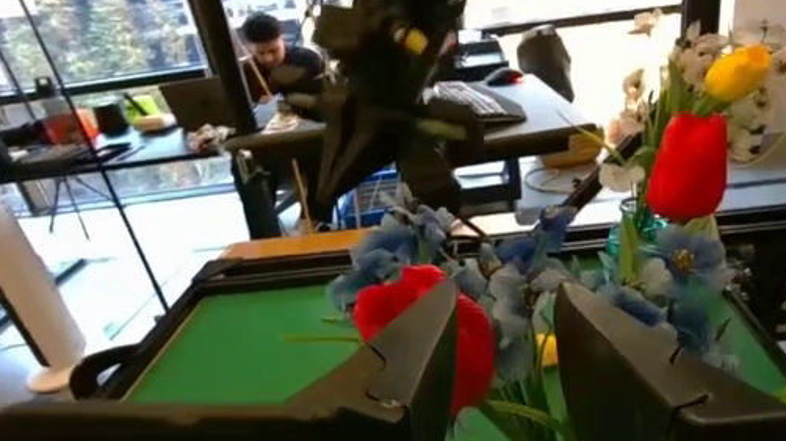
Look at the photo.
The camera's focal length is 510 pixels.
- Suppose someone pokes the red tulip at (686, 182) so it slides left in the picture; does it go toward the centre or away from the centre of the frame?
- toward the centre
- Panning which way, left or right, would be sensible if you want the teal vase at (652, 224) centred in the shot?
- right
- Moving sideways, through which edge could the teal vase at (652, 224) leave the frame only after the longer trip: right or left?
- left
